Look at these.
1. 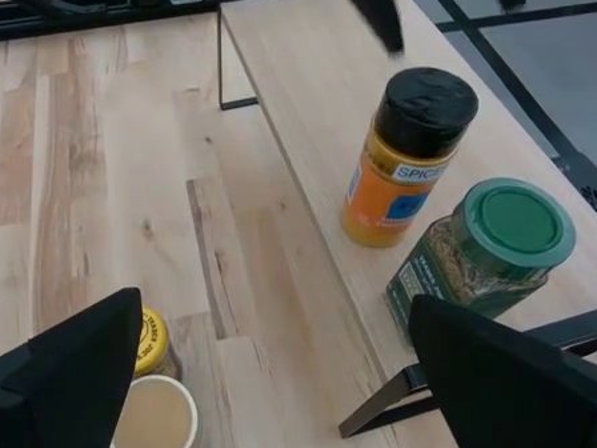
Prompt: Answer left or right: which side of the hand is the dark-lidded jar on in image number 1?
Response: Right

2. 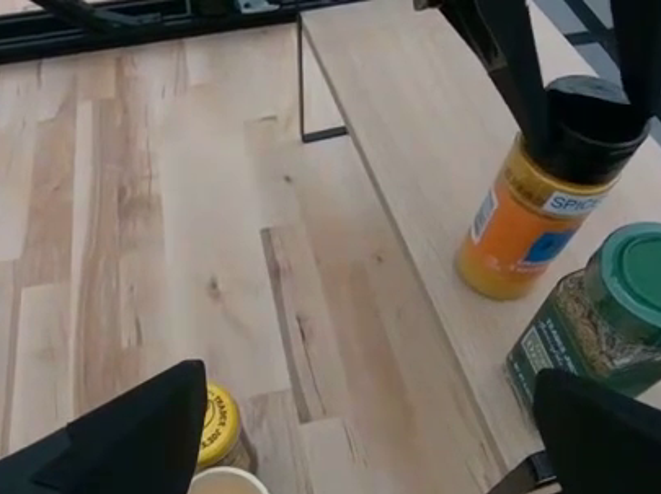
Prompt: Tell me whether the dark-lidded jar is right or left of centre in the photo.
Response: Right

